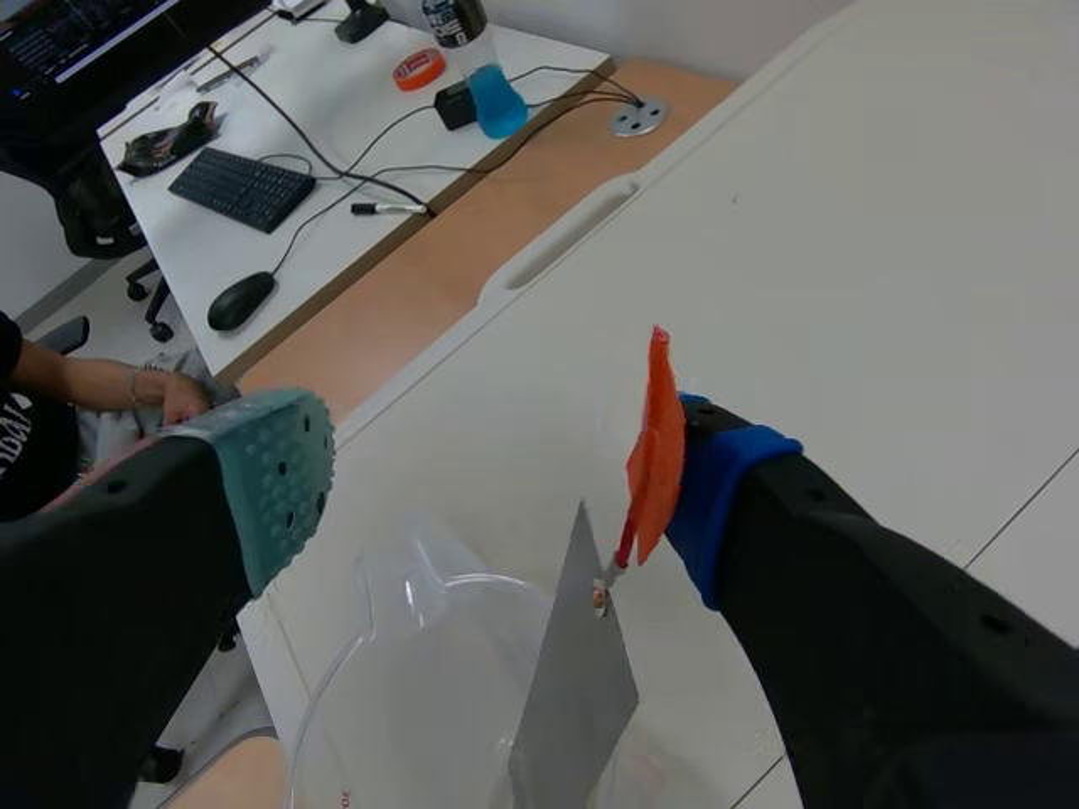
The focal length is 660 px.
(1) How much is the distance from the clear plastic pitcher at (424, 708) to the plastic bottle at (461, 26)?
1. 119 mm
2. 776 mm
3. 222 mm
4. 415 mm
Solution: 2
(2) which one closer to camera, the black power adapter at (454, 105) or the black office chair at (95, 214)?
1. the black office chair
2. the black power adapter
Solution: 2
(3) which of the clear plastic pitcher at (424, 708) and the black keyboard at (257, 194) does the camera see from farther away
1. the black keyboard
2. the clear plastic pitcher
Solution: 1
